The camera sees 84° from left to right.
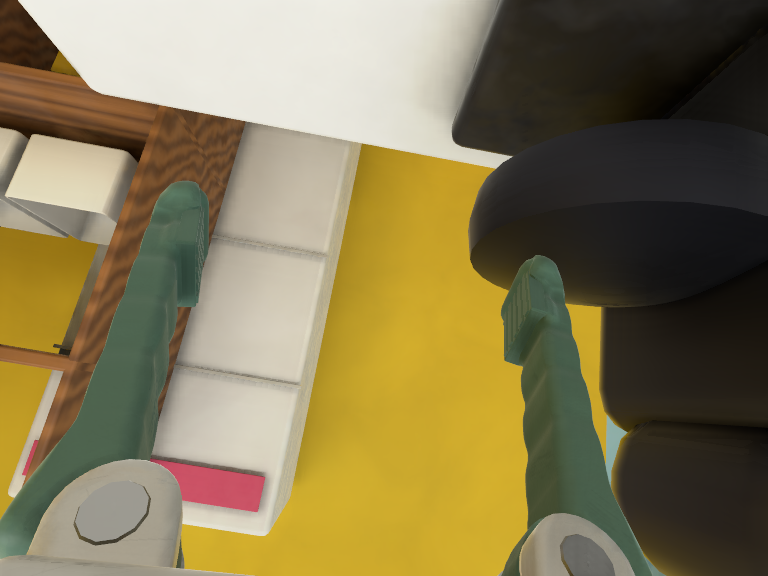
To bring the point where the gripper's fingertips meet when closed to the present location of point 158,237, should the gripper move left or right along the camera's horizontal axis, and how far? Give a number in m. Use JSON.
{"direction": "left", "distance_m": 0.062}

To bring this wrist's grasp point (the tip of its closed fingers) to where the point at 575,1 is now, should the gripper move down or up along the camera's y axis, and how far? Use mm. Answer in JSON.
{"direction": "up", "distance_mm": 141}

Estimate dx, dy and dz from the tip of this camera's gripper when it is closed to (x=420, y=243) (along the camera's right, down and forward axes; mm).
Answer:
(138, -146, 1347)

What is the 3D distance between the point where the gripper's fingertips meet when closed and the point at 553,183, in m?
0.084

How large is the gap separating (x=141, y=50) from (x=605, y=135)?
14.91 inches

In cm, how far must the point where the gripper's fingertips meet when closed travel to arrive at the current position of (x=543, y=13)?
18.2

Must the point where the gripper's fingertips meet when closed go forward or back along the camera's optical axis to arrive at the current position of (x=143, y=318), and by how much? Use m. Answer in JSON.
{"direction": "back", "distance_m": 0.076}

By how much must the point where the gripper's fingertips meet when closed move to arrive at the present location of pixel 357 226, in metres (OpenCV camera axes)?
(-0.088, -0.207, 1.345)

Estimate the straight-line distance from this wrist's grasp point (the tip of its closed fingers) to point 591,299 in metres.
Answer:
0.138

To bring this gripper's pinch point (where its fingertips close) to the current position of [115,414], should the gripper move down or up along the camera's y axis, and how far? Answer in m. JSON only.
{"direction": "down", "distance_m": 0.037}

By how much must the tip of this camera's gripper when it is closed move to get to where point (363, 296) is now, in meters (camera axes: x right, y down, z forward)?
(-0.063, 0.043, 1.280)

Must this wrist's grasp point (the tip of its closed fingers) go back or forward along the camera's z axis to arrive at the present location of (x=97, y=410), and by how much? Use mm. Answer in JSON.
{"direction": "back", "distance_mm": 98}

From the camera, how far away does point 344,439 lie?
1.333 metres

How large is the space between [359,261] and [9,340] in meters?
1.132

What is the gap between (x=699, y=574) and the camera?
0.186 metres

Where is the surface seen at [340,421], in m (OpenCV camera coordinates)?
(-0.138, 0.424, 1.346)

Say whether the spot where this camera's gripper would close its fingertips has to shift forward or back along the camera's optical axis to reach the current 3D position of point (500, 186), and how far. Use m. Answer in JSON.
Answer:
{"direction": "forward", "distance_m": 0.027}

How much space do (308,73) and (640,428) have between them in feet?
1.162

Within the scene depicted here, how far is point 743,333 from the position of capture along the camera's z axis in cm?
18.7

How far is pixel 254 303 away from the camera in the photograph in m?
1.014
